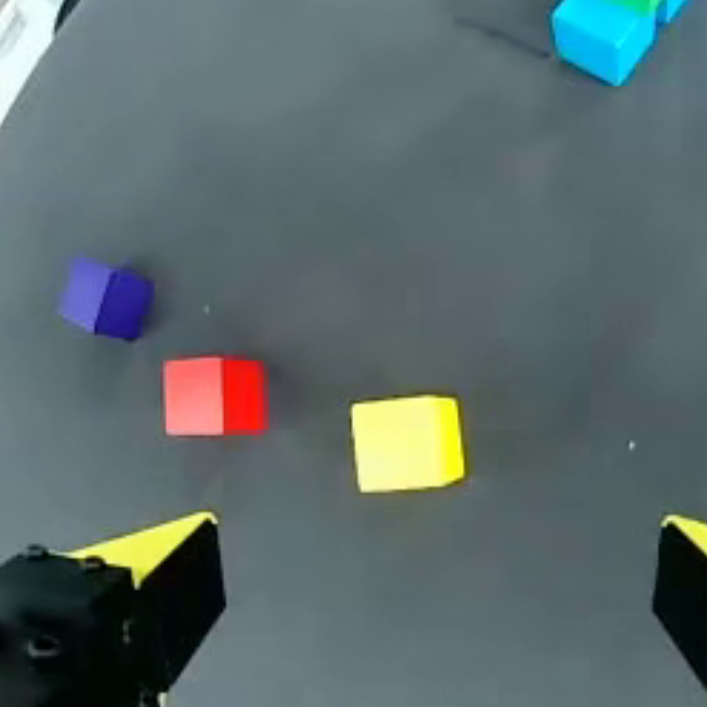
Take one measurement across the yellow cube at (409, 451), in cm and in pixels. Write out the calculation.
Actual size ≈ 3.0 cm
Opposite edges: (404, 399), (413, 491)
Size in the image = √((413 - 404)² + (491 - 399)²) = 92 px
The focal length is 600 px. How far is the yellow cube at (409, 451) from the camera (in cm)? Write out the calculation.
Depth = focal length · actual size / size in the image = 600 · 3.0 / 92 = 19.6 cm
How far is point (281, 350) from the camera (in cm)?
24.5
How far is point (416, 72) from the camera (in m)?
0.25
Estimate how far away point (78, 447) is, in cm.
26.9
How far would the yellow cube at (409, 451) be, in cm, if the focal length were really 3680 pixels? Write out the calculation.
Depth = focal length · actual size / size in the image = 3680 · 3.0 / 92 = 120.0 cm
